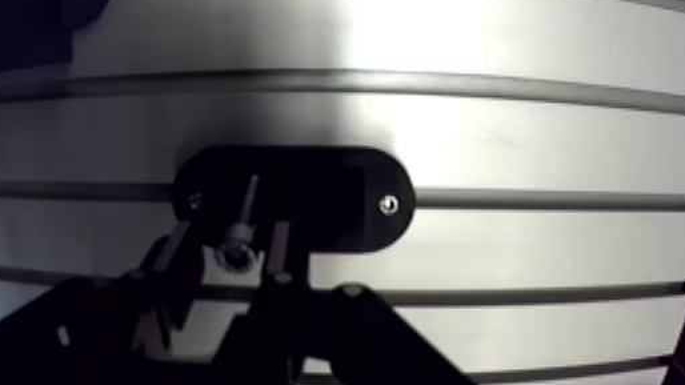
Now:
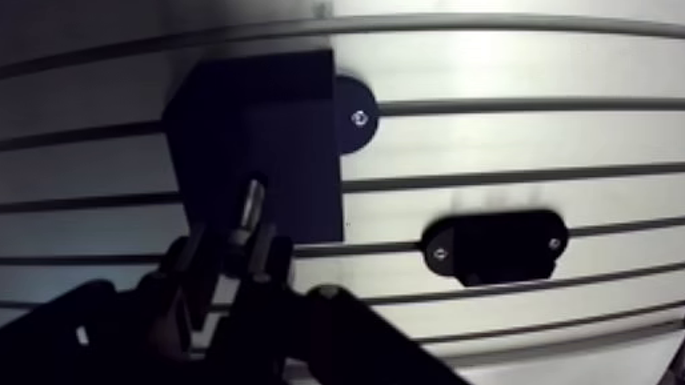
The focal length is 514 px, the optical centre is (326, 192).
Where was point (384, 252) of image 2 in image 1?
[133, 201]
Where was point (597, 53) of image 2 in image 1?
out of view
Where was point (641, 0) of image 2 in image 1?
out of view
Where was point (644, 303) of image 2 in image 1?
[587, 355]
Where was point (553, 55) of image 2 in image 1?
out of view
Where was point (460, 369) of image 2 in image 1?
out of view
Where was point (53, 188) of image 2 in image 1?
out of view
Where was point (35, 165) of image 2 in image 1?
out of view
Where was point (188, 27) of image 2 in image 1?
out of view
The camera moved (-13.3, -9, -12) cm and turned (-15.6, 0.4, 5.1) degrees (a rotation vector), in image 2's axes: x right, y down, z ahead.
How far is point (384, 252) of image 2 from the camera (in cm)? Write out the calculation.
Same point in image 1: (133, 201)
Lens distortion: too large to triangulate
Depth by eye ≈ 34.1 cm
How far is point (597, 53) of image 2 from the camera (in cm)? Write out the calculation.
Same point in image 1: out of view, so can't triangulate
Depth by eye ≈ 26.1 cm
